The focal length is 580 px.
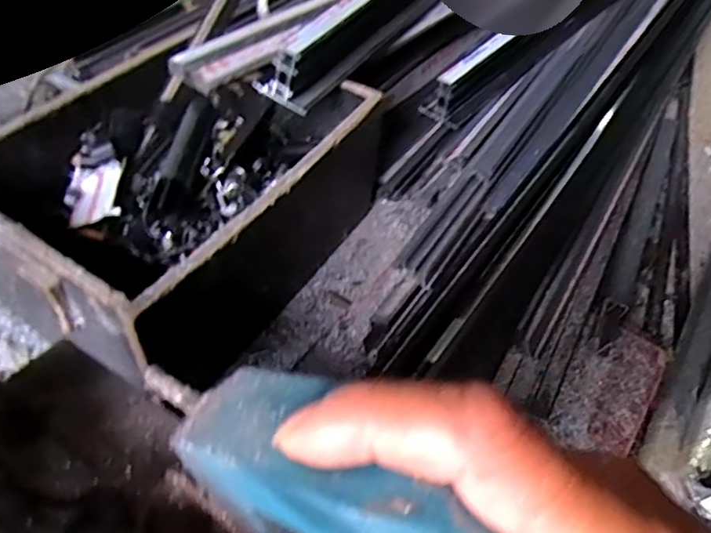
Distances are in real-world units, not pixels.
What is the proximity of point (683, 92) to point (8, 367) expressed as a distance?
45.08 inches

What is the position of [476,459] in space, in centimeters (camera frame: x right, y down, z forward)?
(2.5, 4.1, 12.3)

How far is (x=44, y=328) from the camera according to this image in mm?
650

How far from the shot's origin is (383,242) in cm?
79.0

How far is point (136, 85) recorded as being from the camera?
0.67 metres

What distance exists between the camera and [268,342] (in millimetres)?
676

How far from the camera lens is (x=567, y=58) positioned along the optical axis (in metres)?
1.00

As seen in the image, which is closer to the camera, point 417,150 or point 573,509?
point 573,509

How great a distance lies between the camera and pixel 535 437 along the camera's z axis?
125mm

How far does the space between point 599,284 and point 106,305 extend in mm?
560

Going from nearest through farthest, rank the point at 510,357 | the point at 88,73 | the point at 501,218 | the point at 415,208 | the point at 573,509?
the point at 573,509
the point at 510,357
the point at 501,218
the point at 415,208
the point at 88,73

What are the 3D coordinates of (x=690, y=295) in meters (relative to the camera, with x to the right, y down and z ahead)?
(0.426, 0.038, 0.758)

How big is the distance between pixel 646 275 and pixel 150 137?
653 millimetres

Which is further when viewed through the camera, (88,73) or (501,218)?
(88,73)

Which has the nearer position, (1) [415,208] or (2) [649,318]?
(2) [649,318]

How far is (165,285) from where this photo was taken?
469 millimetres

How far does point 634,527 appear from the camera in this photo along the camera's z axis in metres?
0.12

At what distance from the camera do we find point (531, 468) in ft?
0.40

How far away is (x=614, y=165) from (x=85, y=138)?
28.43 inches

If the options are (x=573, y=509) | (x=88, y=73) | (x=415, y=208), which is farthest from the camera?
(x=88, y=73)

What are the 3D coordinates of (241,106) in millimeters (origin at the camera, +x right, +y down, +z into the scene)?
(-162, -226, 808)

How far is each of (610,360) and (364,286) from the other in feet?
0.97

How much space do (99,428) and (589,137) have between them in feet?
2.59
